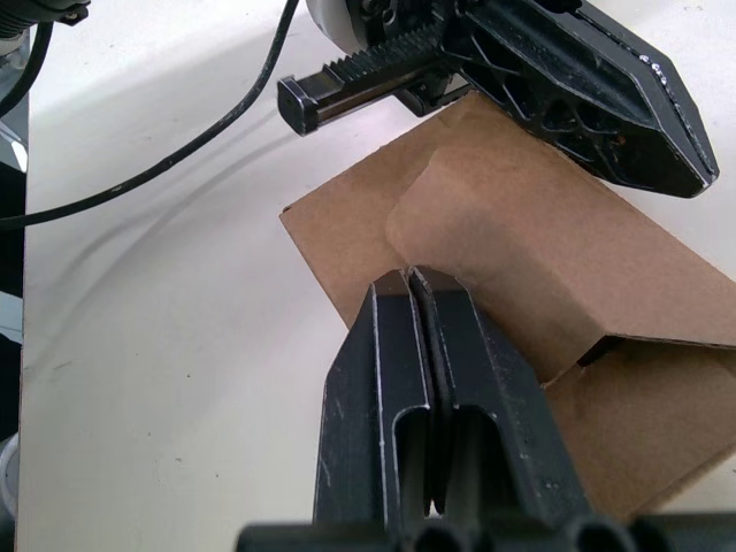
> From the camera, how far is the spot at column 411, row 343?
roughly 7.0 centimetres
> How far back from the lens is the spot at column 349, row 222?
roughly 12.1 centimetres
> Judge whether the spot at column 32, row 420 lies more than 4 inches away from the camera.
yes
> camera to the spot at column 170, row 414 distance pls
roughly 18.2 centimetres
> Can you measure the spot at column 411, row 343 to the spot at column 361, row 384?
roughly 1.1 centimetres
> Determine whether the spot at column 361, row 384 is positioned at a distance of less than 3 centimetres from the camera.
no
